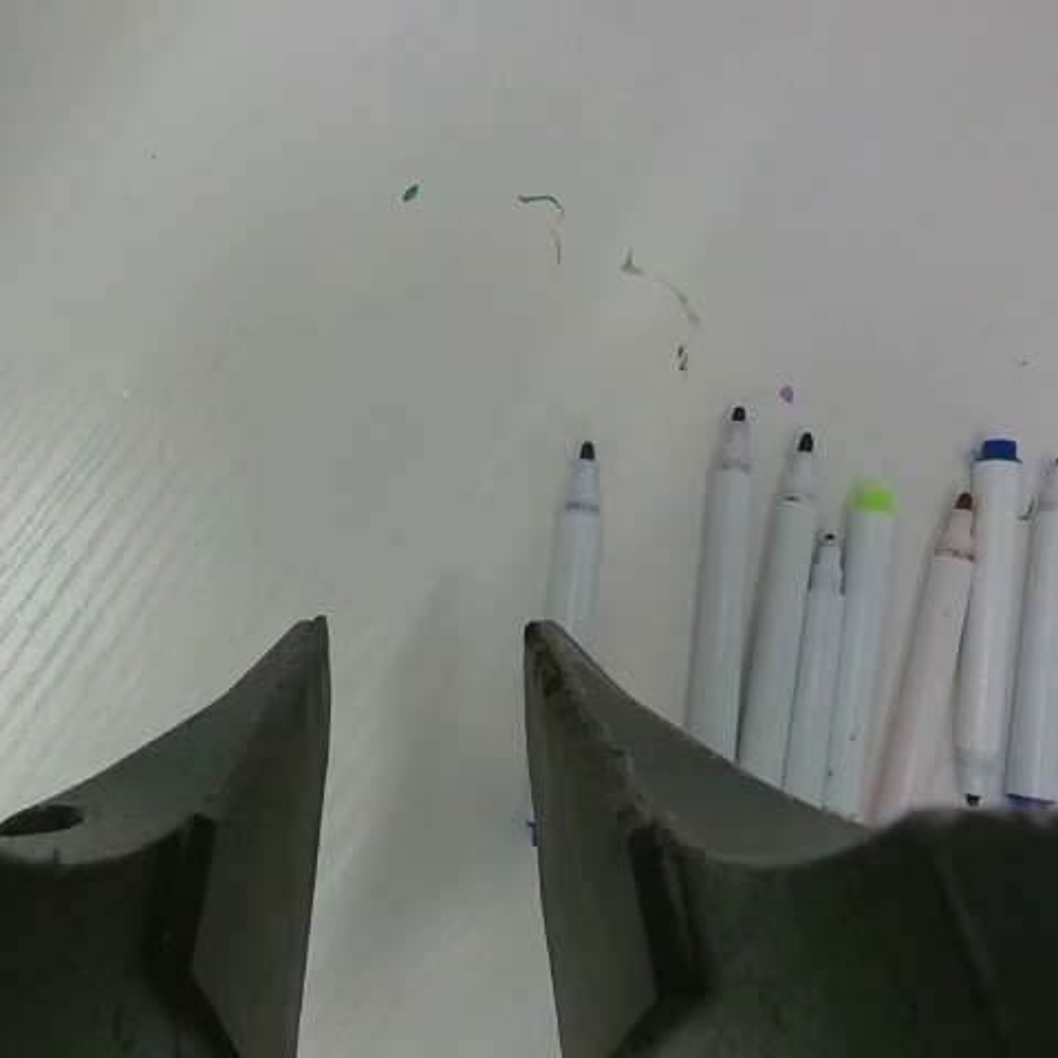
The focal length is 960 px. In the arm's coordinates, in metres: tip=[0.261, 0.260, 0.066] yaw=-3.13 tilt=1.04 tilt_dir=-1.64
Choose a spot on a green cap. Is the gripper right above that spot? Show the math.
Green cap: pixel (871, 497)
Where the gripper would land: (395, 650)
Offset right in the image ≈ 0.109 m
Offset up in the image ≈ 0.035 m
Image right, in the arm's axes = (cos(yaw), sin(yaw)) = (cos(-3.13), sin(-3.13)) = (-1.000, -0.012)
Image up, in the arm's axes = (-sin(yaw), cos(yaw)) = (0.012, -1.000)
Move = offset right × image right + offset up × image up = 0.109 × (-1.000, -0.012) + 0.035 × (0.012, -1.000) = (-0.109, -0.036) m
Goal = tip + move = (0.261, 0.260) + (-0.109, -0.036) = (0.152, 0.224) m
Length of the move = √((-0.109)² + (-0.036)²) = 0.115 m
Lined up (within 0.02 m)? 0.115 ≥ 0.02, so no
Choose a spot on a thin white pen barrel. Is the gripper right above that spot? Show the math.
Thin white pen barrel: pixel (794, 519)
Where the gripper would land: (395, 650)
Offset right in the image ≈ 0.090 m
Offset up in the image ≈ 0.029 m
Image right, in the arm's axes = (cos(yaw), sin(yaw)) = (cos(-3.13), sin(-3.13)) = (-1.000, -0.012)
Image up, in the arm's axes = (-sin(yaw), cos(yaw)) = (0.012, -1.000)
Move = offset right × image right + offset up × image up = 0.090 × (-1.000, -0.012) + 0.029 × (0.012, -1.000) = (-0.090, -0.030) m
Goal = tip + move = (0.261, 0.260) + (-0.090, -0.030) = (0.171, 0.230) m
Length of the move = √((-0.090)² + (-0.030)²) = 0.095 m
Lined up (within 0.02 m)? 0.095 ≥ 0.02, so no
